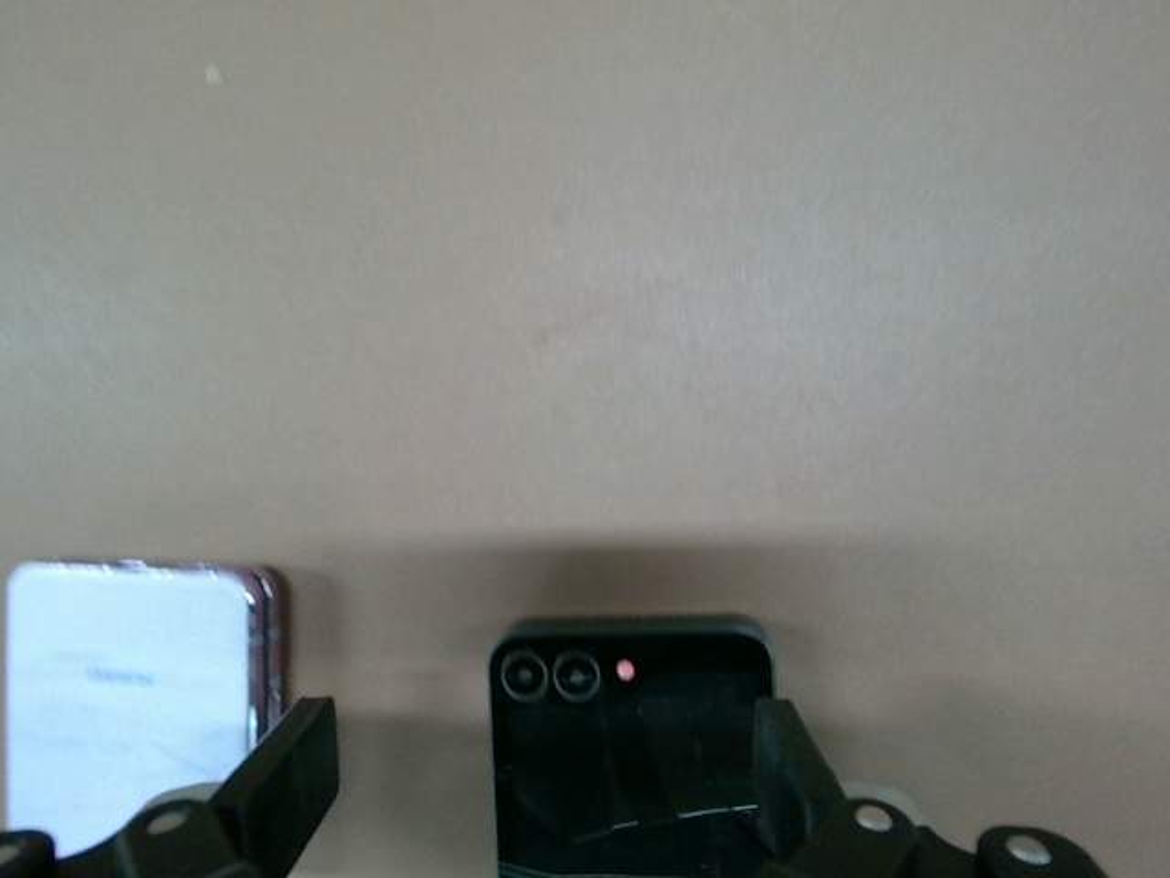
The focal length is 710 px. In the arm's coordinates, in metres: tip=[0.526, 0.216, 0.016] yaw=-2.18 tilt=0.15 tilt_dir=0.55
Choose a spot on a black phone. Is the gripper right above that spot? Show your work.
Black phone: at (631, 734)
Where the gripper would land: (551, 703)
Gap right in the image ≈ 0.020 m
Gap up in the image ≈ -0.007 m
Image right, in the arm's axes = (cos(yaw), sin(yaw)) = (cos(-2.18), sin(-2.18)) = (-0.572, -0.820)
Image up, in the arm's axes = (-sin(yaw), cos(yaw)) = (0.820, -0.572)
Move = gap right * image right + gap up * image up = 0.020 * (-0.572, -0.820) + (-0.007) * (0.820, -0.572) = (-0.017, -0.012) m
New position = tip + move = (0.526, 0.216) + (-0.017, -0.012) = (0.509, 0.204) m
Distance to move = sqrt((-0.017)^2 + (-0.012)^2) = 0.021 m
Lined up (within 0.02 m)? 0.021 >= 0.02, so no
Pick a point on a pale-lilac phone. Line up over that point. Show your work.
Pale-lilac phone: at (128, 703)
Where the gripper would land: (551, 703)
Gap right in the image ≈ -0.116 m
Gap up in the image ≈ -0.005 m
Image right, in the arm's axes = (cos(yaw), sin(yaw)) = (cos(-2.18), sin(-2.18)) = (-0.572, -0.820)
Image up, in the arm's axes = (-sin(yaw), cos(yaw)) = (0.820, -0.572)
Move = gap right * image right + gap up * image up = -0.116 * (-0.572, -0.820) + (-0.005) * (0.820, -0.572) = (0.062, 0.098) m
New position = tip + move = (0.526, 0.216) + (0.062, 0.098) = (0.588, 0.314) m
Distance to move = sqrt(0.062^2 + 0.098^2) = 0.116 m
Lined up before moving (within 0.02 m)? 0.116 >= 0.02, so no
